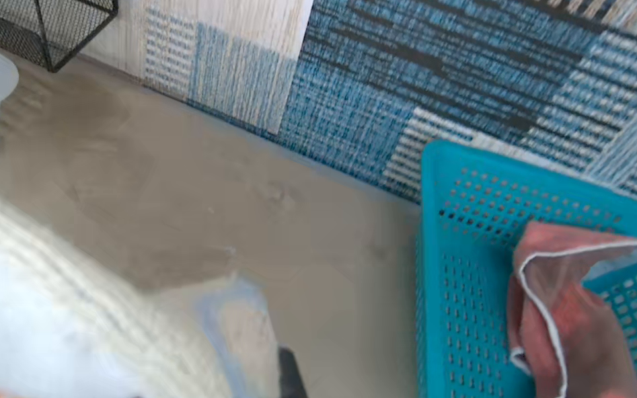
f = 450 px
When you look at this picture and think about how far things are from the camera, which would you say is nearer, point (352,380) or point (194,10)?
A: point (352,380) B: point (194,10)
A
When you look at this picture and think about how far things are from the camera, which would you say is nearer, point (89,79) or point (328,0)?
A: point (89,79) B: point (328,0)
B
When you look at this picture and think about how far things are from the camera, which would you say is nearer, point (360,382) or point (340,262)?
A: point (340,262) B: point (360,382)
B
Give me the depth of point (320,348).
A: 10.3 inches B: 17.3 inches
B
